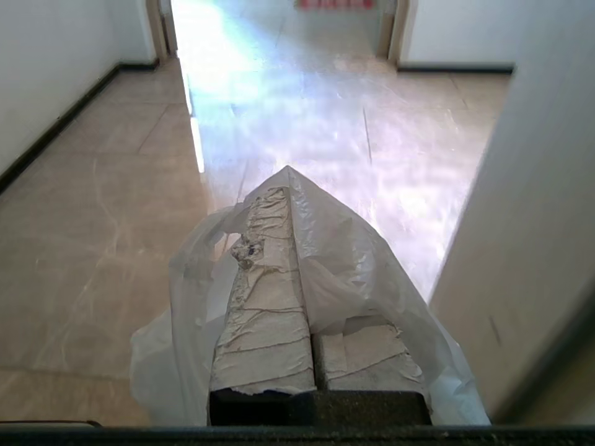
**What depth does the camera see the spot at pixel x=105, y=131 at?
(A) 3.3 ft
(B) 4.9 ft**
B

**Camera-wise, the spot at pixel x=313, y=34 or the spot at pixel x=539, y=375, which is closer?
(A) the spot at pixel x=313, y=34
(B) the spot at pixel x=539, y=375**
B

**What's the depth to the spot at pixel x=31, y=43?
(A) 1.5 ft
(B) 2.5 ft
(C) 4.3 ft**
C

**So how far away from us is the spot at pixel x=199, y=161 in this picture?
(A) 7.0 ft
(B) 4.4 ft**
B

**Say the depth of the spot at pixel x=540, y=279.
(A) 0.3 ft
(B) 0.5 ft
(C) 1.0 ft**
C

